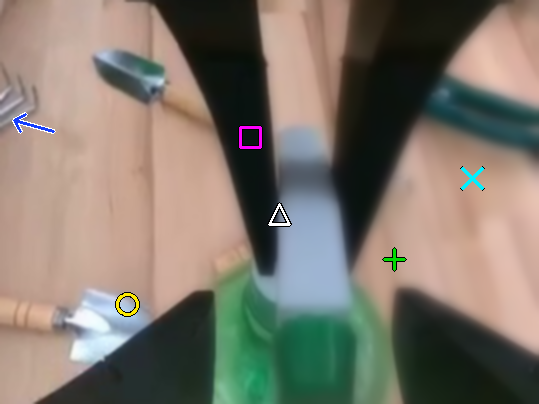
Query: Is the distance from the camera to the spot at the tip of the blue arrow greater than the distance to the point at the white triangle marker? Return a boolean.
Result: True
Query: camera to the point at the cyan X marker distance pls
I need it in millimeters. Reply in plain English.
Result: It's about 420 millimetres away.
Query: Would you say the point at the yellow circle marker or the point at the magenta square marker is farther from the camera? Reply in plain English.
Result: That would be the point at the yellow circle marker.
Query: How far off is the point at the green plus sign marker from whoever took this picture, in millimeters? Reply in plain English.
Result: The camera is 387 millimetres from the point at the green plus sign marker.
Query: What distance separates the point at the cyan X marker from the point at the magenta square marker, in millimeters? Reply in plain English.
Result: Best guess: 340 millimetres.
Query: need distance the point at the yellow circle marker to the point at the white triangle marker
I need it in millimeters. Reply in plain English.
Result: Best guess: 253 millimetres.
